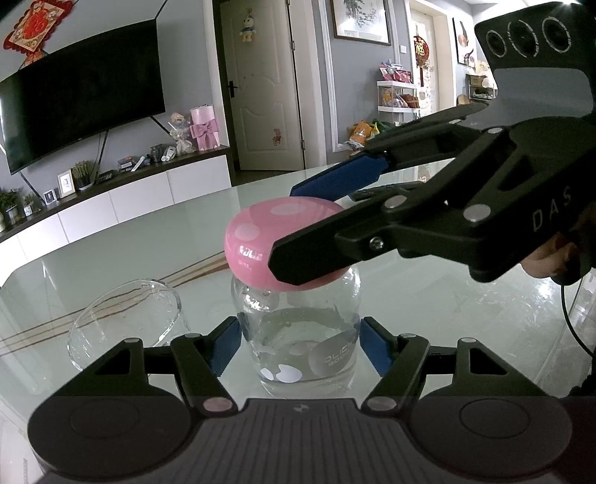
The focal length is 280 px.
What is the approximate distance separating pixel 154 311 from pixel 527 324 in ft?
1.319

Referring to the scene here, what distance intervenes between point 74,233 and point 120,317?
1486 mm

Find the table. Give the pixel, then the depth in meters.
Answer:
(428, 298), 0.259 meters

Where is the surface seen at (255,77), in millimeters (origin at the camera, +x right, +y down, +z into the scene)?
(-348, -1402, 1819)

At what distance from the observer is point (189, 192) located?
1.539 metres

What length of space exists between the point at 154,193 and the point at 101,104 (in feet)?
2.311

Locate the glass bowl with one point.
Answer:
(123, 319)

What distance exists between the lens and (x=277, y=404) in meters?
0.061

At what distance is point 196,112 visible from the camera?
146.5 cm

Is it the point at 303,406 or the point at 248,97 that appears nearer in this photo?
the point at 303,406

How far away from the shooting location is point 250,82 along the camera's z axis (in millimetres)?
1860

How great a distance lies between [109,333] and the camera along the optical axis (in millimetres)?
252

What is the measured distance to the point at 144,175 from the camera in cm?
135.6

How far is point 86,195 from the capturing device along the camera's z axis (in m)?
1.208

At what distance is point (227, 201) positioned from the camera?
21.86 inches

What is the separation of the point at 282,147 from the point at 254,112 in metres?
0.380

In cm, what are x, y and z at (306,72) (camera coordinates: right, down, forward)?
(4.6, -132.5, 167.5)

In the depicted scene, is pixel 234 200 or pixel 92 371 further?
pixel 234 200

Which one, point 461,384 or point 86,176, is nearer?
point 461,384
